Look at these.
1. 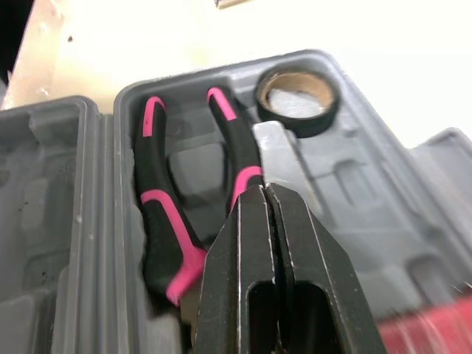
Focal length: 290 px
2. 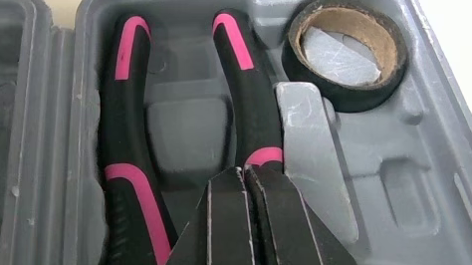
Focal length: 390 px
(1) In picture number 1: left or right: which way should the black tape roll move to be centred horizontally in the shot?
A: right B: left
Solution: B
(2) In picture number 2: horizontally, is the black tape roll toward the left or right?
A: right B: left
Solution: A
